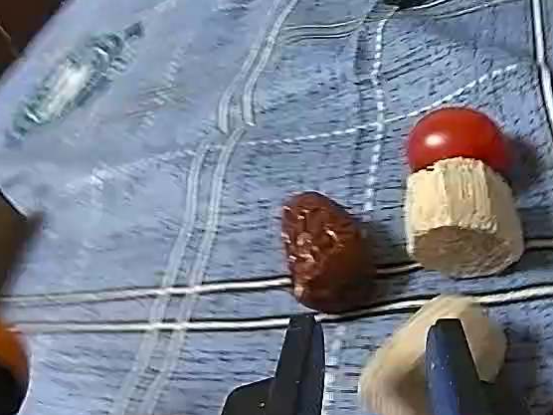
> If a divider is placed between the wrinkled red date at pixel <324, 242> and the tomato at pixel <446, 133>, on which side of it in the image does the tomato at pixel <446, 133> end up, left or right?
Right.
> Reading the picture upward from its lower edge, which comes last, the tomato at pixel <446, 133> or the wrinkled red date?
The tomato.
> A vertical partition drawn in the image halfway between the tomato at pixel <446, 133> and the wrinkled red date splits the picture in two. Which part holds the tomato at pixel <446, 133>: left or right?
Right.
